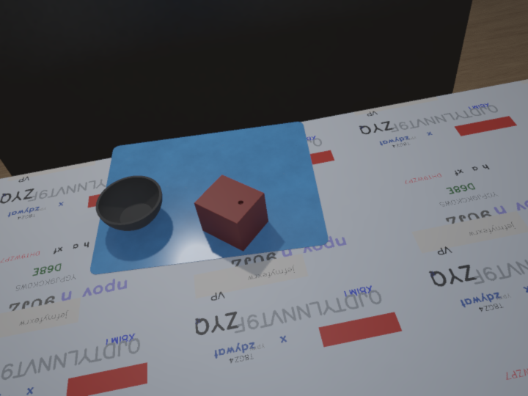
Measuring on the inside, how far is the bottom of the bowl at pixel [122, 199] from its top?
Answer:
0.04m
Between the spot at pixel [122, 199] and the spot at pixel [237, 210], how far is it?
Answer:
0.22m
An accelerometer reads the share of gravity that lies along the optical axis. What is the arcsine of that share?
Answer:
47°
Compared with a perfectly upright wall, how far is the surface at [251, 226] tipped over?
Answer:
0°
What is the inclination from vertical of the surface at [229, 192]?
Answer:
90°
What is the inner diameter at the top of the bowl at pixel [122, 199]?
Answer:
0.09m
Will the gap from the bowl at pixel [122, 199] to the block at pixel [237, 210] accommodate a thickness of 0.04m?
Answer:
yes
